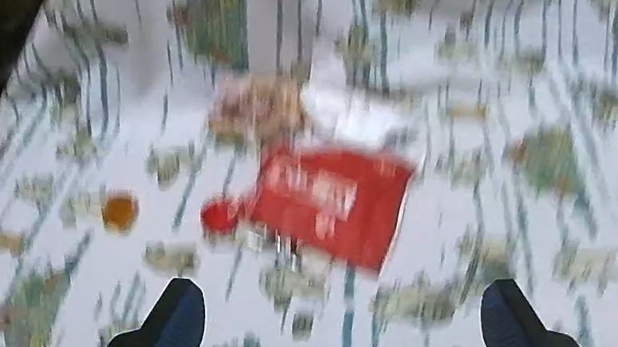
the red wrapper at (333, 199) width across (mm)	99
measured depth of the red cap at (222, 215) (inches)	14
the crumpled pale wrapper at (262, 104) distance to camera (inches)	15
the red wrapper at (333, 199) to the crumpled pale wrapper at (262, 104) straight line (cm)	10
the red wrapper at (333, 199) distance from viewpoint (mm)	321
